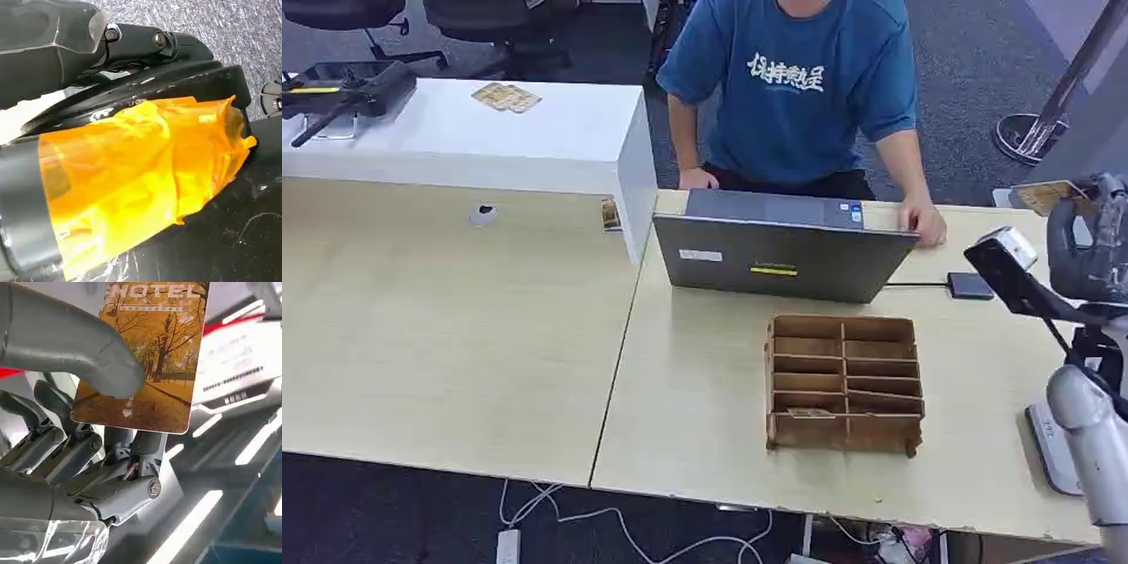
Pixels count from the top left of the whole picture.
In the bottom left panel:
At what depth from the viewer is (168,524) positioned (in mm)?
3435

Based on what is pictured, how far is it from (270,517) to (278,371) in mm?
4422

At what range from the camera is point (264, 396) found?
585.2 centimetres

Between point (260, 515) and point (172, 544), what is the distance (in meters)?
0.906

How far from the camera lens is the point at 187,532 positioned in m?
2.819

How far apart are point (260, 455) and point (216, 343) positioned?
3053 millimetres

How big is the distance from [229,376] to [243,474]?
3.016m

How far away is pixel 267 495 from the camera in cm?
298.5

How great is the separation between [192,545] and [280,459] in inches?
66.24

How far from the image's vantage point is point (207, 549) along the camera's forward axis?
2.293m

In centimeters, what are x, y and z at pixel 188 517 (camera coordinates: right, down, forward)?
(52.5, 105.3, 303.2)

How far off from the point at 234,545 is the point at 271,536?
0.391m

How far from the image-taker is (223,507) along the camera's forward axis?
120.75 inches

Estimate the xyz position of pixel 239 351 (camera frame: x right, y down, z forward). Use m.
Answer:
(2.114, -1.546, 5.904)

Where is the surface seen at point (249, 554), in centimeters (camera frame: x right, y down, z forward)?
(85.1, 103.3, 214.4)

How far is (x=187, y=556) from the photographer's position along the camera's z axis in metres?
2.533

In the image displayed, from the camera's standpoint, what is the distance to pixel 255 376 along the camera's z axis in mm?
5934

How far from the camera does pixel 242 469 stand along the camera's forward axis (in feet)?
12.096
